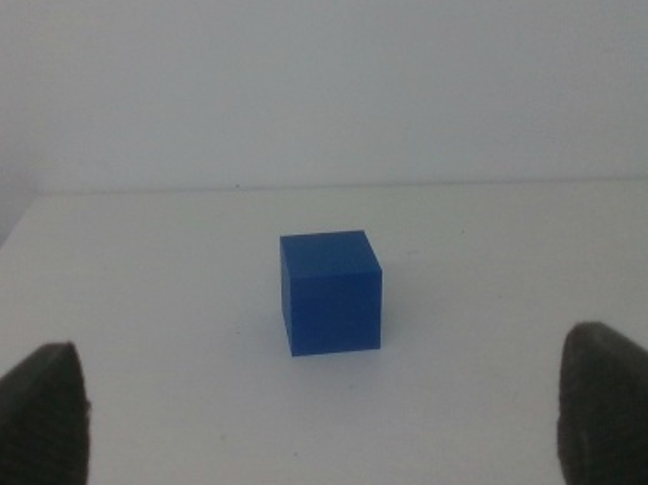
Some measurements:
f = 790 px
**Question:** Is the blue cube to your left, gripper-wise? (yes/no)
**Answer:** no

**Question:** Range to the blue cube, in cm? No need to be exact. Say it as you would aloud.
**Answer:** forty-four centimetres

